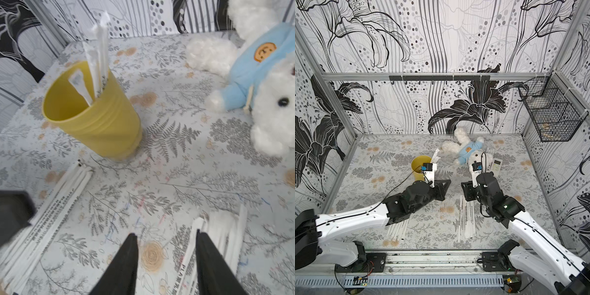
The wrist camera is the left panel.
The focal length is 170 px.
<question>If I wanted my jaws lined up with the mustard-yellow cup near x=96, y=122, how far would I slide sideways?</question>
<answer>Maybe 0.101 metres left.</answer>
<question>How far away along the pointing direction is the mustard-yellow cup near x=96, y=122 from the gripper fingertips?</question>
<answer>Estimated 0.161 metres.</answer>
